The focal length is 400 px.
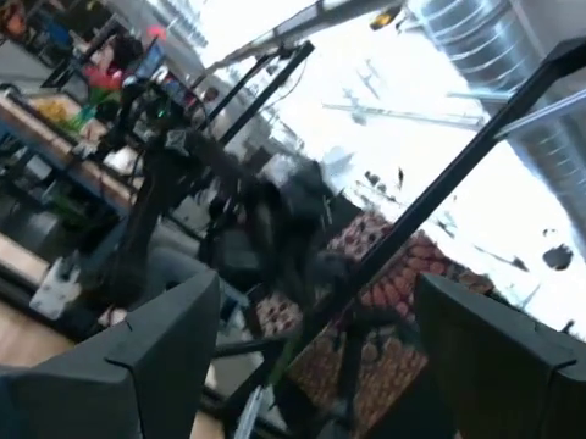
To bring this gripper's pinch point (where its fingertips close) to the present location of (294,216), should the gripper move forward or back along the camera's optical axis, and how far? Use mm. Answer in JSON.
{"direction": "forward", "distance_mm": 379}

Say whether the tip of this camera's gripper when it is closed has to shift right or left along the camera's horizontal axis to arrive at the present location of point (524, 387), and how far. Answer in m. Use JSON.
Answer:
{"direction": "right", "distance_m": 0.030}

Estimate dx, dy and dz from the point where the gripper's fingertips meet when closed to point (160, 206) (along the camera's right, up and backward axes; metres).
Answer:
(-0.256, 0.044, -0.625)

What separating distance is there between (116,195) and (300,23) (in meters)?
2.205

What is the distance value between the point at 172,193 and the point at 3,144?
1.252 meters

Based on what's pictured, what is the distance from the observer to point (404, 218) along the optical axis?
2.601 ft

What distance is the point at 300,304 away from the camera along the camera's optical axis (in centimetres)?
46.0

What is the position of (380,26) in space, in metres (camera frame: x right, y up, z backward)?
(0.760, 1.690, -3.462)

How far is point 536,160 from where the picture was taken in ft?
9.318

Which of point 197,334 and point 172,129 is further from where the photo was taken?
point 172,129

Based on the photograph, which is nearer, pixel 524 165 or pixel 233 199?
pixel 233 199

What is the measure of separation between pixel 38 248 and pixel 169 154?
6.479 ft

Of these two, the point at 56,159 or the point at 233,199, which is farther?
the point at 56,159

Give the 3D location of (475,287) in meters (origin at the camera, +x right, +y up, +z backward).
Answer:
(1.198, -0.445, -2.607)

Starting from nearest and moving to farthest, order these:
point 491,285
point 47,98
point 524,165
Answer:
point 47,98, point 491,285, point 524,165

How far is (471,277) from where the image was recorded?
2.649 m

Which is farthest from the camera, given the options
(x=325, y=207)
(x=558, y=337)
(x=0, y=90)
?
(x=0, y=90)

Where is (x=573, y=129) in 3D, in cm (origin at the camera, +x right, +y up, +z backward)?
(189.8, 60.9, -269.4)

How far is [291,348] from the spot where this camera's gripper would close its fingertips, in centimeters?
74.7

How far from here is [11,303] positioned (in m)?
0.635

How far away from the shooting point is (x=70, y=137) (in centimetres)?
166.9

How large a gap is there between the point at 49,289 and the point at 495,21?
8.374 ft

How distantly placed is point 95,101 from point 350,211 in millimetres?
2673

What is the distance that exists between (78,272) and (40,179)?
7.187 feet

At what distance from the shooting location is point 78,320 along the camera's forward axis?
26.97 inches

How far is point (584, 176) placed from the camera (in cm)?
284.9

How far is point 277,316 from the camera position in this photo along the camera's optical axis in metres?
3.580
